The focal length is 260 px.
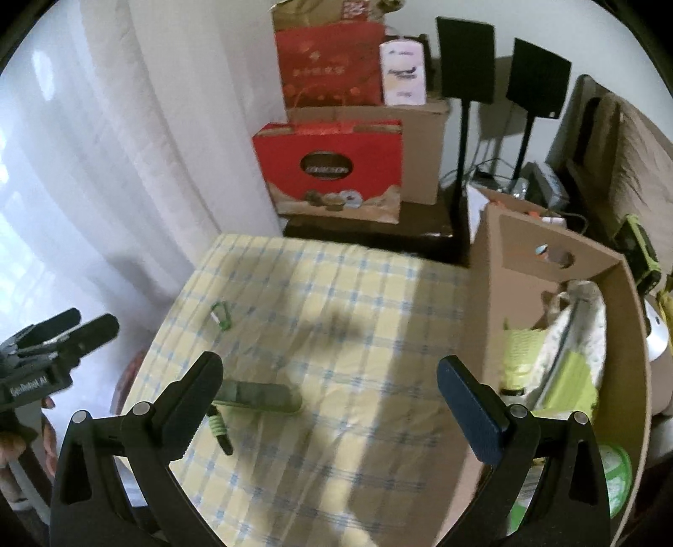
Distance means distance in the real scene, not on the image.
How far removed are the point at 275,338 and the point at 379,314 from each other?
117mm

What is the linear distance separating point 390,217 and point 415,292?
0.35m

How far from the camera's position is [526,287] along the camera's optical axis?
264mm

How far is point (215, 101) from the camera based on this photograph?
310mm

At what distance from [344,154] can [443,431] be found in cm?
49.7

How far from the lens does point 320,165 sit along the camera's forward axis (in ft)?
1.71

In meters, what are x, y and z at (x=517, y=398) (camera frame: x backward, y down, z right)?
(-0.177, 0.112, 0.177)

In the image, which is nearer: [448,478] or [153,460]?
[153,460]

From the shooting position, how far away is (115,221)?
28.8 cm

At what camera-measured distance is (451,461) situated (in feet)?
0.45

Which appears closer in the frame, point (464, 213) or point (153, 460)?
point (153, 460)

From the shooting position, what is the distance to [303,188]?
587 millimetres

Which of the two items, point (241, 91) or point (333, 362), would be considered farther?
point (241, 91)

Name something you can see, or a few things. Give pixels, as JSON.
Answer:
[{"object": "short green-and-black cord", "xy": [219, 429]}]

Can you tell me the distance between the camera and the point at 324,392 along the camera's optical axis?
237 mm

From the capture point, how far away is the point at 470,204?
52.8 cm

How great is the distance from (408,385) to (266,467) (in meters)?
0.16

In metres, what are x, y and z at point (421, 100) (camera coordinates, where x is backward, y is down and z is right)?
(-0.451, -0.399, 0.204)
